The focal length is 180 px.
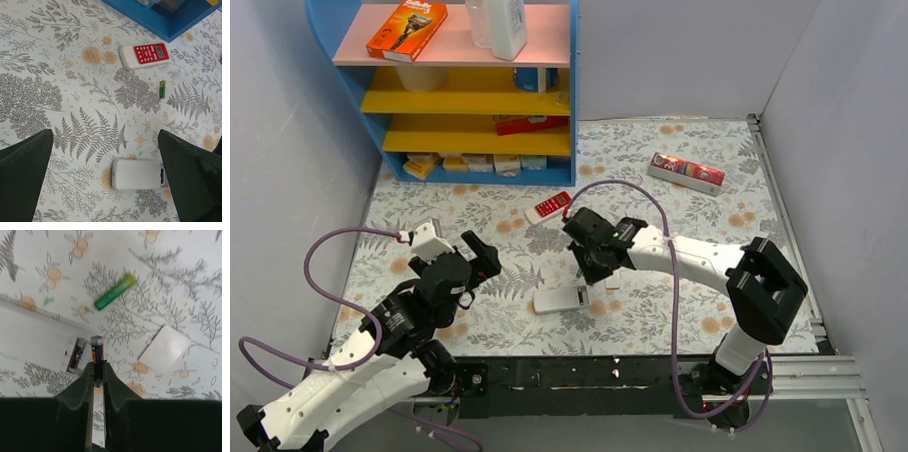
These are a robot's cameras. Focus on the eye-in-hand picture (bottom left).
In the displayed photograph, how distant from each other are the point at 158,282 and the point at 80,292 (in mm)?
72

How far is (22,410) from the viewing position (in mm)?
32

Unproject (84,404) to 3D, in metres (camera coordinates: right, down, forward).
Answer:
(-0.010, 0.024, 0.067)

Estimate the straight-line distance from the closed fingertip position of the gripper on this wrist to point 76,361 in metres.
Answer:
0.049

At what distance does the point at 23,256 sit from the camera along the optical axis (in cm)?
16.0

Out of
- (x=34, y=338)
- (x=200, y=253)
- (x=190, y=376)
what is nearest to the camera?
(x=200, y=253)

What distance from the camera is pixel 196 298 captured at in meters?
0.170

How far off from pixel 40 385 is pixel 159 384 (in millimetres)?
146

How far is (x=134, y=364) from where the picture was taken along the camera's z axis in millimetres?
204

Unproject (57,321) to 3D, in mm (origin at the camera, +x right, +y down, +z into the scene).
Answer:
(-54, -19, 182)

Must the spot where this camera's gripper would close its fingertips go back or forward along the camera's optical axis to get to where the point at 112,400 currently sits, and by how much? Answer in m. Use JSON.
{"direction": "back", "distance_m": 0.075}

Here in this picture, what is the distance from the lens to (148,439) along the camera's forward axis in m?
0.030

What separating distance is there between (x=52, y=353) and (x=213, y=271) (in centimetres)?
16.6

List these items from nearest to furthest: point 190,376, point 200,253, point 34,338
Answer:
point 200,253
point 34,338
point 190,376

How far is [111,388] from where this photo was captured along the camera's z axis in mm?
91

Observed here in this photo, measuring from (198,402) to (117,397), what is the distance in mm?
47

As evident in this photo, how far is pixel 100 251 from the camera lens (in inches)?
6.17

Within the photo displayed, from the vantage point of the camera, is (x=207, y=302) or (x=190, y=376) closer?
(x=207, y=302)

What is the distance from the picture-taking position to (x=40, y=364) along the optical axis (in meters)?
0.189

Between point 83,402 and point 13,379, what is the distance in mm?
190

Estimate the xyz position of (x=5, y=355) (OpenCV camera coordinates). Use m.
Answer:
(-0.125, 0.017, 0.208)

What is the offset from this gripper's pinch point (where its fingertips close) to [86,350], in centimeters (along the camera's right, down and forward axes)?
(-1.6, -1.2, 3.7)

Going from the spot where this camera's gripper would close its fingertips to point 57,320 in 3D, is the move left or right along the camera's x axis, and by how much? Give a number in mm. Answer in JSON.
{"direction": "left", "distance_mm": 45}

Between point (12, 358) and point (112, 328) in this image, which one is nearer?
point (112, 328)

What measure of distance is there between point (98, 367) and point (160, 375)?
0.095m

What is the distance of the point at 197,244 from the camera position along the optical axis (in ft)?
0.498
